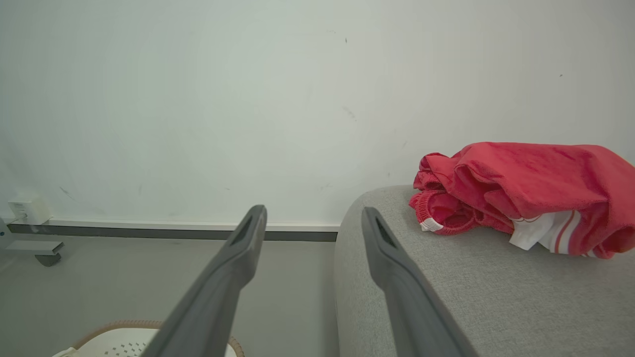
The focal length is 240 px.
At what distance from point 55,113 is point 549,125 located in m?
1.37

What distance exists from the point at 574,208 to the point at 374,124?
0.49m

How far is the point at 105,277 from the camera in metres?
0.69

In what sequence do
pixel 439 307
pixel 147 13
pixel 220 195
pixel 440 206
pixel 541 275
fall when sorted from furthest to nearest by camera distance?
pixel 220 195 → pixel 147 13 → pixel 440 206 → pixel 541 275 → pixel 439 307

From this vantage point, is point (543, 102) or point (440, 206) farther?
point (543, 102)

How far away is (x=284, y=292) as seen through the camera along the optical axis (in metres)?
0.66

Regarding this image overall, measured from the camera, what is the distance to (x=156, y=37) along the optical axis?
21.67 inches

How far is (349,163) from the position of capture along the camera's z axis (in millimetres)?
700

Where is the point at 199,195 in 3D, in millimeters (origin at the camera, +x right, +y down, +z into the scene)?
(-372, -8, 759)

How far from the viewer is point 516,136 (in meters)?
0.65

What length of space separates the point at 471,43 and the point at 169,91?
0.75 m

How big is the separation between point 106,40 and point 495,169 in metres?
0.84

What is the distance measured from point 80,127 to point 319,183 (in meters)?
0.70

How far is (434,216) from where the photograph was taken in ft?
1.05

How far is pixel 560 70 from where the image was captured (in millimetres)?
563

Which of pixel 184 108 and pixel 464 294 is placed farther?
pixel 184 108

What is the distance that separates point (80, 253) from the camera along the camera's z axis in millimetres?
769

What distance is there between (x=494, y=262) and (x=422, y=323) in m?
0.27

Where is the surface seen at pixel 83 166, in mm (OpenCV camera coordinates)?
(-719, -97, 713)

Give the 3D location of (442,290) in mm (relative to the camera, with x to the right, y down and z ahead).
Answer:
(133, 98, 252)

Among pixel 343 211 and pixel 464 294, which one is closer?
pixel 464 294

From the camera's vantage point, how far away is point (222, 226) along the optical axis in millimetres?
808

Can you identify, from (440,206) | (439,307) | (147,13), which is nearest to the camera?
(439,307)
